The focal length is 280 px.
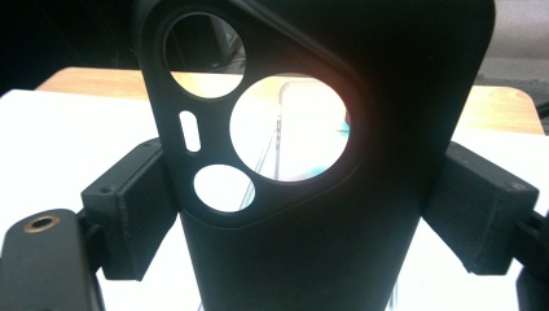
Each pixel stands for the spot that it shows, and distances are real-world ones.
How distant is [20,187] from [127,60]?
1.26 metres

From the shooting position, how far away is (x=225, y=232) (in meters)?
0.09

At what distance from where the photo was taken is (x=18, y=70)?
1209mm

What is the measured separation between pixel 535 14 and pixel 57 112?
2.13 metres

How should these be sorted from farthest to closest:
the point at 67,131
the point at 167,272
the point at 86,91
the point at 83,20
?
the point at 83,20
the point at 86,91
the point at 67,131
the point at 167,272

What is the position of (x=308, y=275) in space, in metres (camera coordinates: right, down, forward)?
(0.012, 0.041, 0.096)

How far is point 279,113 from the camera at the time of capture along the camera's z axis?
0.37 metres

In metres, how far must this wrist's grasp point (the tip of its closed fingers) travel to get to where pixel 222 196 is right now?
0.19

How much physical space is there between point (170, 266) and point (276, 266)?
18.9 centimetres

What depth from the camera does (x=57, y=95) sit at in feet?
1.56

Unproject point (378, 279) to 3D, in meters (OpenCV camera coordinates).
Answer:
(0.036, 0.043, 0.097)

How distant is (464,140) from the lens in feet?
0.93

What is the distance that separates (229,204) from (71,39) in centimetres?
142.8

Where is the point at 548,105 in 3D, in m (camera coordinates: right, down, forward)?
(1.100, -0.199, 1.124)

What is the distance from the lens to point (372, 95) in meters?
0.07

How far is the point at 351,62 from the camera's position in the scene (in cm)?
6.6

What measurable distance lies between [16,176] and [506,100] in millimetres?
622

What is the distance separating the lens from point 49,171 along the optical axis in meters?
0.36

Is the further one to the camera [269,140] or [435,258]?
[269,140]

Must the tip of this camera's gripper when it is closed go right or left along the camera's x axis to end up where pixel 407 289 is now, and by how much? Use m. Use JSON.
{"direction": "right", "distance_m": 0.087}

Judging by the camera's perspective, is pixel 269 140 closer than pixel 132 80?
Yes

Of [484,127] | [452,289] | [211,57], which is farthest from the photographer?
[211,57]

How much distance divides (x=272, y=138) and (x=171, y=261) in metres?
0.17

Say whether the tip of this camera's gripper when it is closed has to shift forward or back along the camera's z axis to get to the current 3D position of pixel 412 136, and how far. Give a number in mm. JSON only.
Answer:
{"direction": "back", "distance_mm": 39}

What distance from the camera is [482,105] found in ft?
1.11

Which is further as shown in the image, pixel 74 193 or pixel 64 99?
pixel 64 99

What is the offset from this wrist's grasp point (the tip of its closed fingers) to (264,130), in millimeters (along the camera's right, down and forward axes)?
(-20, -37, 228)
